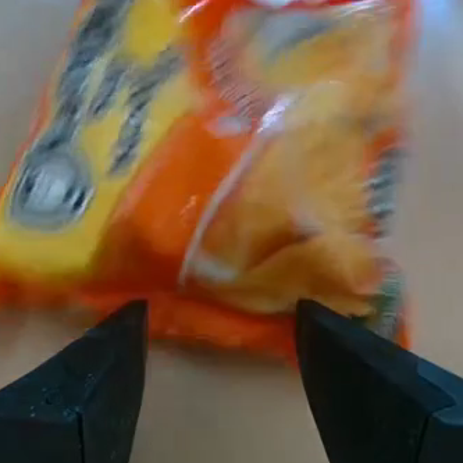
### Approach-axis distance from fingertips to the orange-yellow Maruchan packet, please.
0.008 meters

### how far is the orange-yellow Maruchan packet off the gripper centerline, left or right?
0.006 meters to the left

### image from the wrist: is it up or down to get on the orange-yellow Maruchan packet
up

